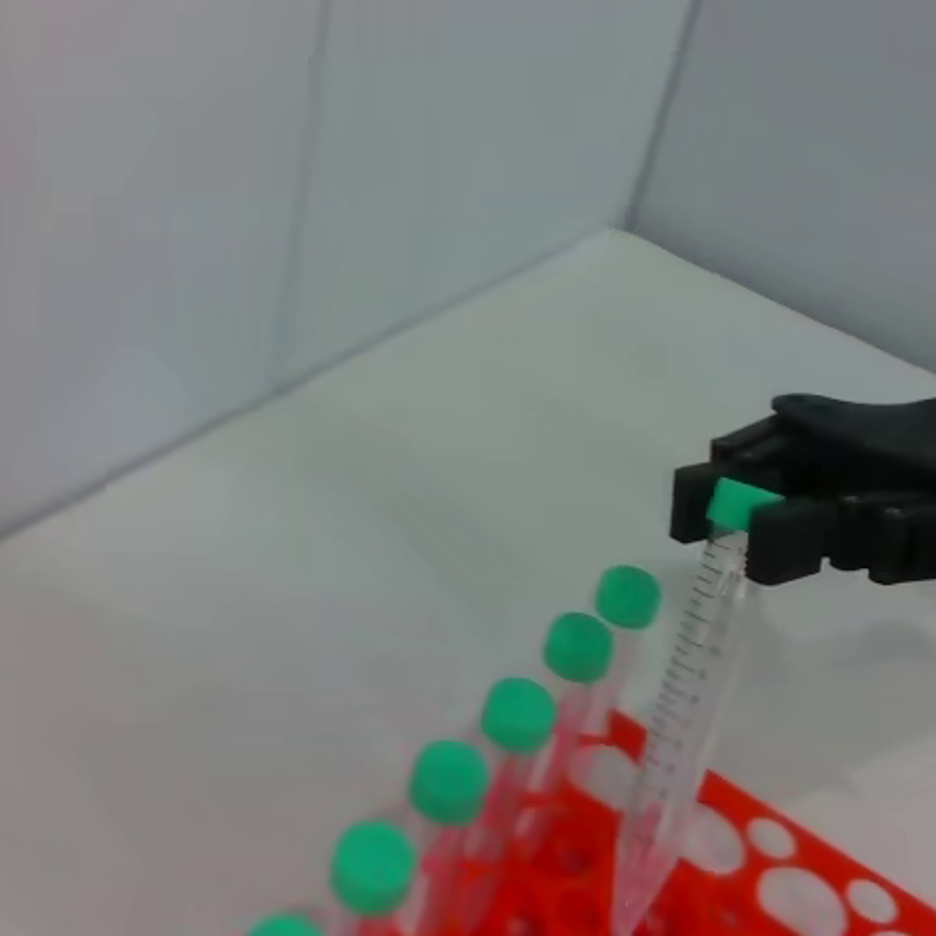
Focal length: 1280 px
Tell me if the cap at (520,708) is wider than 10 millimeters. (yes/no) yes
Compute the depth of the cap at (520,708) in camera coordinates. About 0.377 meters.
